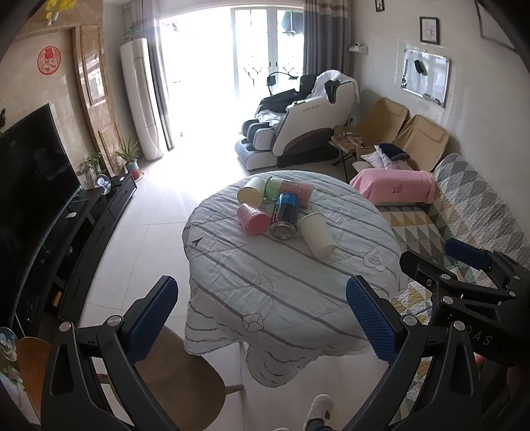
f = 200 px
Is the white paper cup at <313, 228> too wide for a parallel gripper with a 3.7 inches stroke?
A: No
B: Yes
A: No

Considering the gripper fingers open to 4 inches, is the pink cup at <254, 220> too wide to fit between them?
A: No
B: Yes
A: No

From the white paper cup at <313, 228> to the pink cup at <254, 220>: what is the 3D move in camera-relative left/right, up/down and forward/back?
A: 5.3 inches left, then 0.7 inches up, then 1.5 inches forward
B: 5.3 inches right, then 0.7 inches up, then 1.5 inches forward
A: 5.3 inches left, then 0.7 inches up, then 1.5 inches forward

